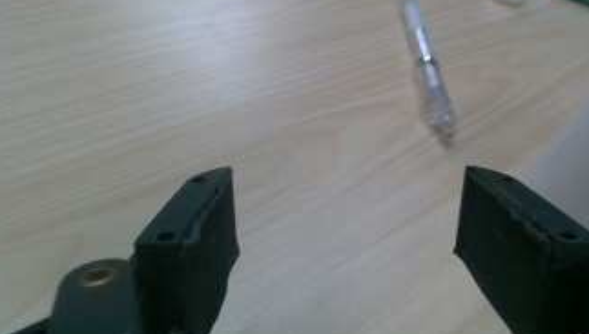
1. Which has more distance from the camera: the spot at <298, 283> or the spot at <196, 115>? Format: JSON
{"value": "spot at <196, 115>"}
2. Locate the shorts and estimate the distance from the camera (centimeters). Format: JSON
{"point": null, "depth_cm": null}
